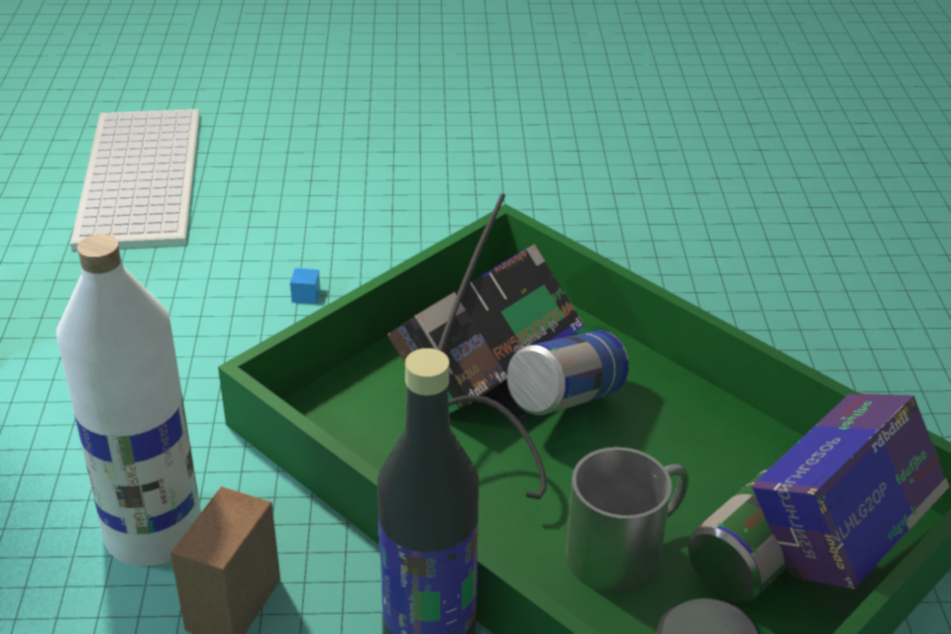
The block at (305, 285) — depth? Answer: 1.44 meters.
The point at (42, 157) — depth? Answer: 1.69 meters.
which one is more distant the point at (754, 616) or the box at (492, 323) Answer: The box at (492, 323).
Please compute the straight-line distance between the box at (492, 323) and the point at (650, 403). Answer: 0.18 meters.
